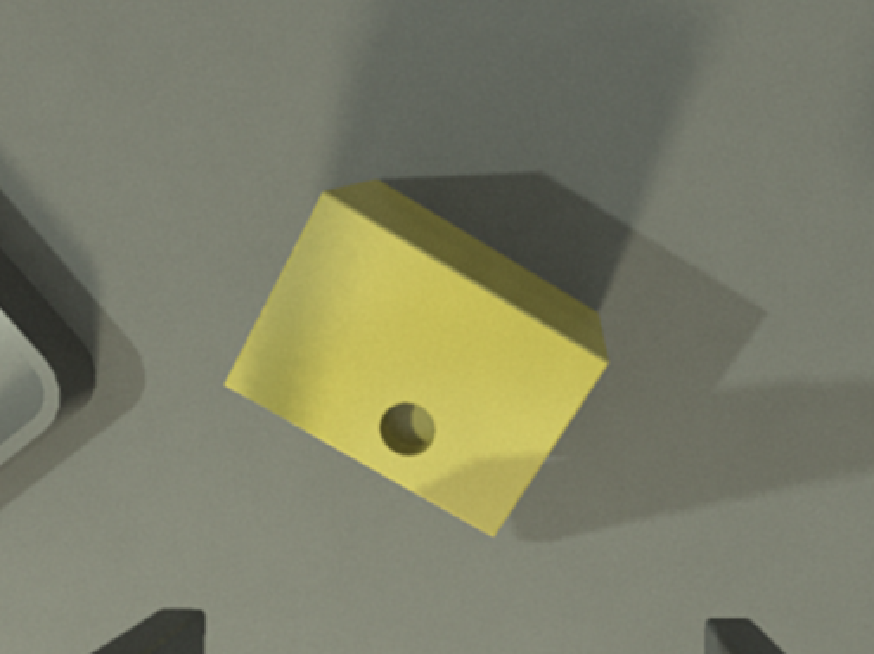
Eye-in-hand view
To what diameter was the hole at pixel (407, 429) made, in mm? 12
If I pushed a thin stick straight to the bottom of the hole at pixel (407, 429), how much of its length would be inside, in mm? 7
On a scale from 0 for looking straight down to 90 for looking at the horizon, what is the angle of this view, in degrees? 15
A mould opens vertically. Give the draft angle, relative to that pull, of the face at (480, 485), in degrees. 90
